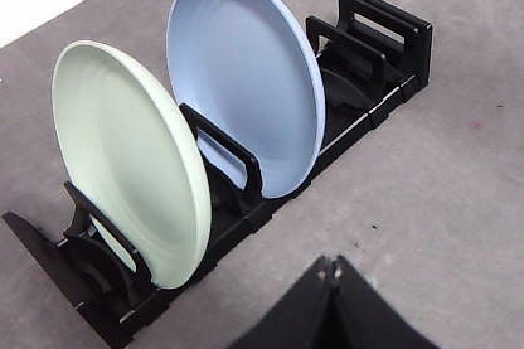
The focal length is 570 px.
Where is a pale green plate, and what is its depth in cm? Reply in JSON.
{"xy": [134, 163], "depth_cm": 47.2}
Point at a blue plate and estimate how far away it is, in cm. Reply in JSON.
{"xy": [247, 82], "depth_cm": 51.7}
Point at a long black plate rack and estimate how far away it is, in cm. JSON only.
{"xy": [234, 211], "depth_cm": 50.6}
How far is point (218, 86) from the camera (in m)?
0.538
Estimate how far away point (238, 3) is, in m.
0.477
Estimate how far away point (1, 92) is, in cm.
65.1
